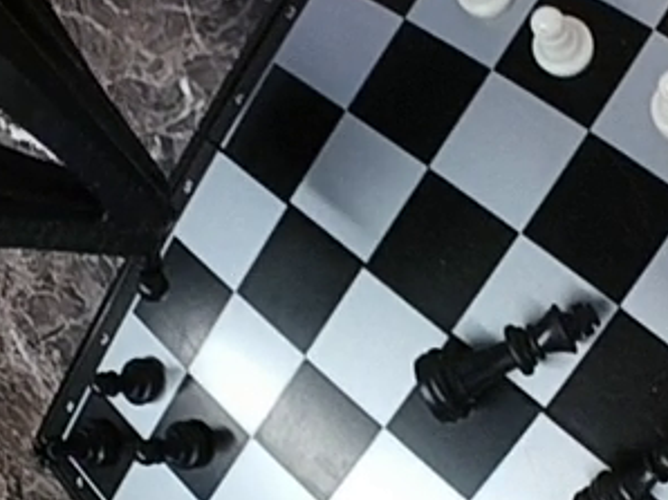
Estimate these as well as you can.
<question>I'd like the distance from the camera to the surface at column 328, row 25. Report lengths in cm.</question>
<answer>22.5</answer>
<question>how far behind the surface at column 391, row 418, depth-wise, is the surface at column 249, row 21 (cm)?</question>
<answer>5.4</answer>
<question>Need to know if the surface at column 75, row 346 is further from the camera than the surface at column 635, row 25. Answer yes or no.</question>
<answer>Yes.</answer>
<question>Compute the depth of the surface at column 501, row 191 in camera coordinates. Report lengths in cm.</question>
<answer>19.5</answer>
<question>Let me know the depth of the surface at column 366, row 115. Report lengths in cm.</question>
<answer>21.6</answer>
